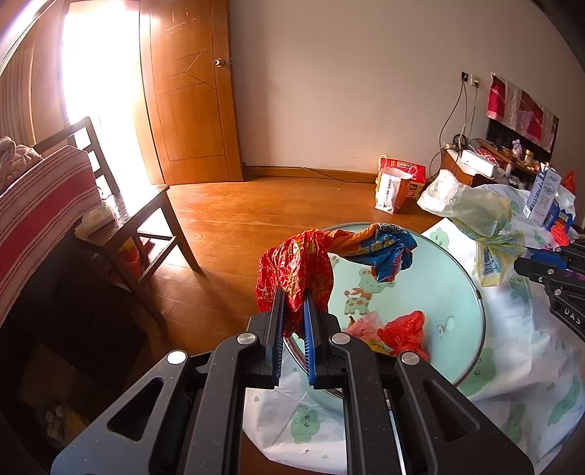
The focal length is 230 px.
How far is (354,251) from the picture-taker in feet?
0.504

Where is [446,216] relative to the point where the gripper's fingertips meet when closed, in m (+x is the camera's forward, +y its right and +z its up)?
(0.013, 0.118, 0.053)

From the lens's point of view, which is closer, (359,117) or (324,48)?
(324,48)

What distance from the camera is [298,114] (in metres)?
1.468

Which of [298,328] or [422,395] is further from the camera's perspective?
[298,328]

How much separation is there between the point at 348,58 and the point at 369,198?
3.390 feet

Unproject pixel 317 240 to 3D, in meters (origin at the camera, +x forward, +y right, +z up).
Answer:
(0.137, 0.015, 0.000)

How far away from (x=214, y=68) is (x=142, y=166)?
4.006ft

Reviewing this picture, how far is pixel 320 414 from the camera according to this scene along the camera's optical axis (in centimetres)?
27.7

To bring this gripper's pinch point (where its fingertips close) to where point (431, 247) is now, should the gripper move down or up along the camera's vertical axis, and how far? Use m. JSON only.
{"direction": "up", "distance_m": 0.026}

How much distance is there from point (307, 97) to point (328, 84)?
181mm

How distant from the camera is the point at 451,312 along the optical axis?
217 mm

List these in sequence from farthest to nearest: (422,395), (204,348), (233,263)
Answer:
(233,263) → (204,348) → (422,395)

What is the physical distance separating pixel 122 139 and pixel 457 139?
3302mm

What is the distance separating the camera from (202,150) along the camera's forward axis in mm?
1603

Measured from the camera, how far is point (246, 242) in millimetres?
1213

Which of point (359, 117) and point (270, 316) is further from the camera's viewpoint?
point (359, 117)

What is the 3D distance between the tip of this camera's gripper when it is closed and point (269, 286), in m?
0.016

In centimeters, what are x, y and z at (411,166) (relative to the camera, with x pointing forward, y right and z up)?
(136.0, 82.7, 51.3)

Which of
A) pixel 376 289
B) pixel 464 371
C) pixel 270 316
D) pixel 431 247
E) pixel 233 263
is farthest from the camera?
pixel 233 263

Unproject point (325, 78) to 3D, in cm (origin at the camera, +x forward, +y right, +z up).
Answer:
(126.0, 22.8, 112.2)

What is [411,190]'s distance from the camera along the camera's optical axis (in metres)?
1.391

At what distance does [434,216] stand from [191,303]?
1575 millimetres

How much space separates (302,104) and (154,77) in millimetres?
1231

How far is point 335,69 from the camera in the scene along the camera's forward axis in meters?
1.208

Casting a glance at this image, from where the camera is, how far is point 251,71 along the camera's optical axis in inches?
50.26

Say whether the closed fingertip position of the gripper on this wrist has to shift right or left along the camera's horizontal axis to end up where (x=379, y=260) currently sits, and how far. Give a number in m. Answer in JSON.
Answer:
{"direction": "right", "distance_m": 0.063}
